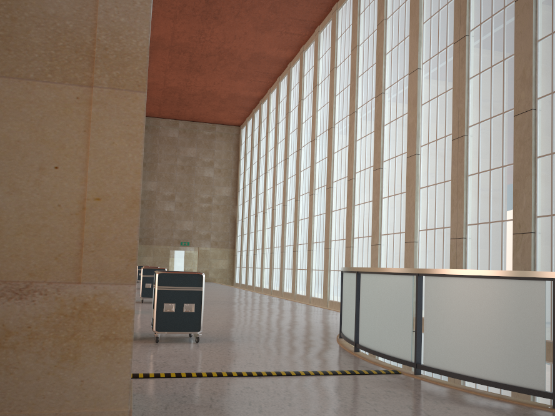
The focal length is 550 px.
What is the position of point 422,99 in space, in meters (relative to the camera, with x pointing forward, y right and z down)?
(22.17, 5.80, -4.34)

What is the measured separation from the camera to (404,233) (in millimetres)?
22826

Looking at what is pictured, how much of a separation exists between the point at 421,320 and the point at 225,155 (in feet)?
176

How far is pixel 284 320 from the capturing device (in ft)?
58.7

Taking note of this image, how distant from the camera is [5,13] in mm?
5801

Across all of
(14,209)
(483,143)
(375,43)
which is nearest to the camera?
(14,209)

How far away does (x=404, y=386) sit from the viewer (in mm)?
8058

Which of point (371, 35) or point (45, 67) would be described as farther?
point (371, 35)

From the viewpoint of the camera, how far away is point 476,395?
302 inches

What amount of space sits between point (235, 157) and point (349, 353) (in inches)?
2032

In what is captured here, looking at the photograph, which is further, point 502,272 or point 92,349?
point 502,272

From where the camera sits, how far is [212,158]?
6100cm

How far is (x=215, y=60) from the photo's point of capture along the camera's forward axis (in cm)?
4264

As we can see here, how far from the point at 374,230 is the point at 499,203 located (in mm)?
8819

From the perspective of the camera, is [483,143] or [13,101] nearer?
[13,101]

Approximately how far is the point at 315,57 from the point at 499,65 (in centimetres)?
1976

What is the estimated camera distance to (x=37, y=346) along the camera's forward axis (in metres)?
5.53

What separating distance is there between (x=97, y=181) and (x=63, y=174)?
0.35 m

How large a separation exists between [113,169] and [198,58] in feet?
126

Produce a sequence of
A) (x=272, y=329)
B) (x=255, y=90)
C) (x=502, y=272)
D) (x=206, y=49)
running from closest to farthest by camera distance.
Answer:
(x=502, y=272), (x=272, y=329), (x=206, y=49), (x=255, y=90)

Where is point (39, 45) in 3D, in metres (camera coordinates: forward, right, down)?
(5.85, -2.47, -1.68)

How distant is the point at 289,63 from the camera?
4250 cm

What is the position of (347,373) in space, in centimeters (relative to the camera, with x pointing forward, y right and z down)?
(888, 113, 269)
